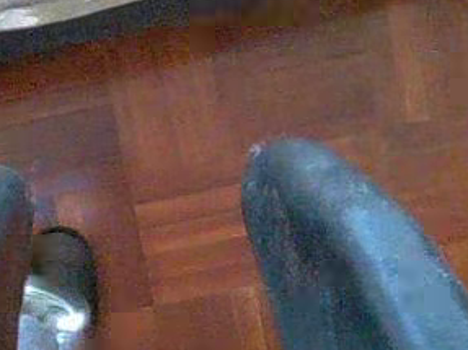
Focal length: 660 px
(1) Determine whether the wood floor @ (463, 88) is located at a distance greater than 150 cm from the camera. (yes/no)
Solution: No.
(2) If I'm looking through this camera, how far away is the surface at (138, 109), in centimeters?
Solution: Around 65.8 cm.
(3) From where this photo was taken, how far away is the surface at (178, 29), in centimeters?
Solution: Around 66.2 cm.
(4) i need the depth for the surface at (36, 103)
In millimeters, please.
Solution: Around 640 mm.
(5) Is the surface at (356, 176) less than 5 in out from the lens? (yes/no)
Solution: Yes.
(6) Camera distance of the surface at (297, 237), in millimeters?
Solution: Around 79 mm.
